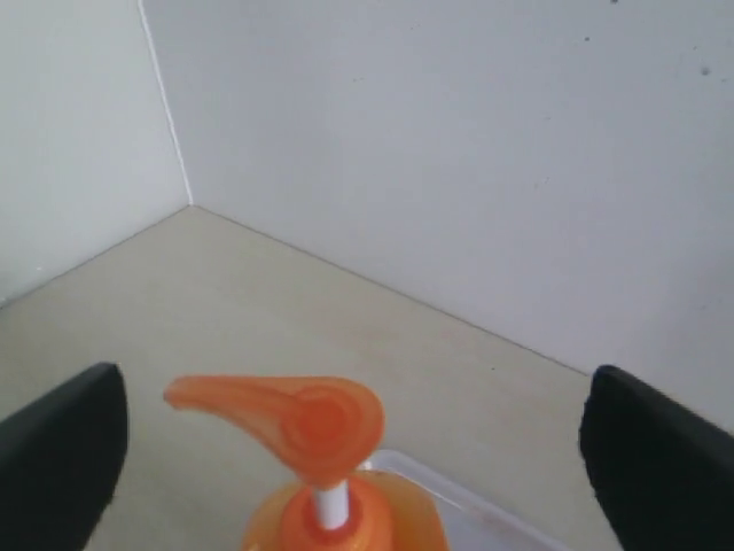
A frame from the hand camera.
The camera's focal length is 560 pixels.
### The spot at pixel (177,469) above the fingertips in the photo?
nope

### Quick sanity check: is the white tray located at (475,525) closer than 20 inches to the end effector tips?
yep

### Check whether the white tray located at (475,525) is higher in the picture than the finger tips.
nope

